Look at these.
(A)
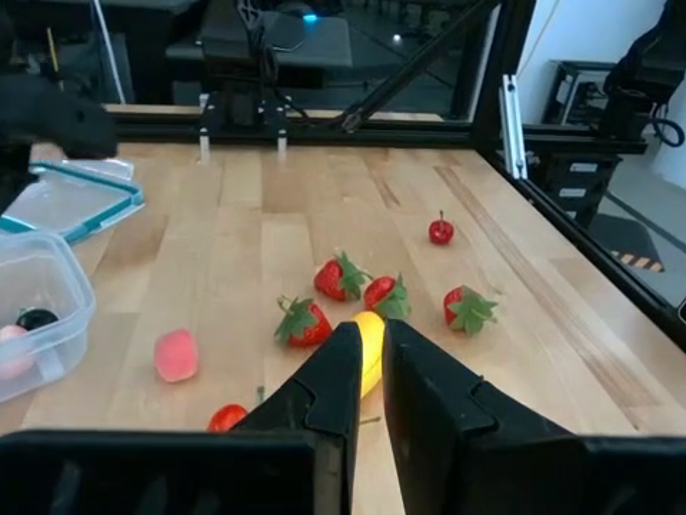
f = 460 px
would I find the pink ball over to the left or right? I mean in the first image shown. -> left
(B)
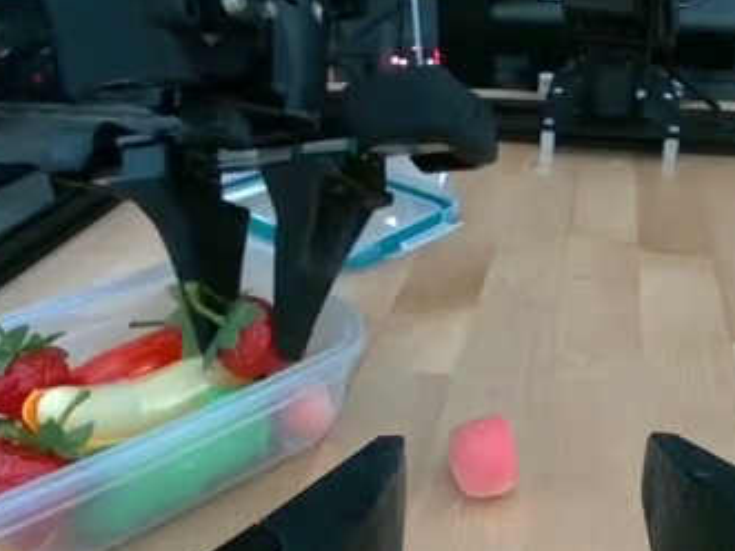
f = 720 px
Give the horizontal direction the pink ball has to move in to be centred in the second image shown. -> left
